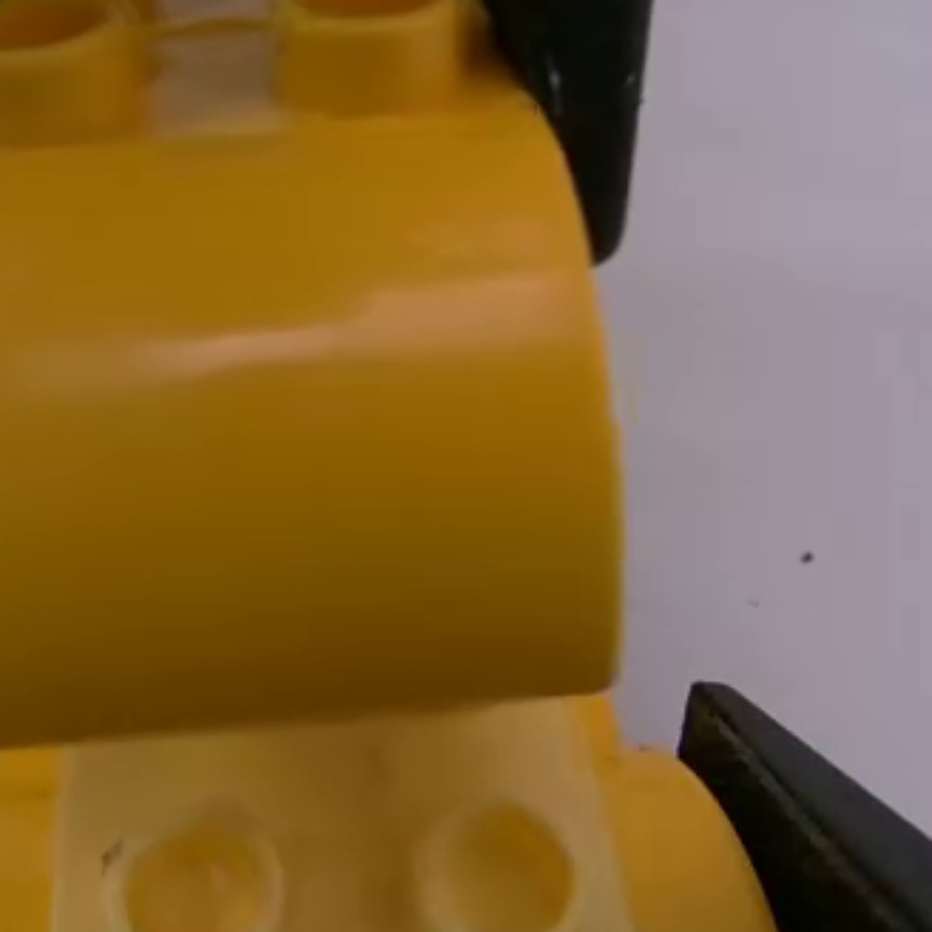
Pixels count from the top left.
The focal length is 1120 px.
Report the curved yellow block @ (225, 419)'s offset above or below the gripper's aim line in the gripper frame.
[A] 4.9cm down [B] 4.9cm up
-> [B]
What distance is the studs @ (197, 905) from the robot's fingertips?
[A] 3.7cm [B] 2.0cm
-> [A]
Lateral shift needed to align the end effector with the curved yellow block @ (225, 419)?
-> 0.4cm left
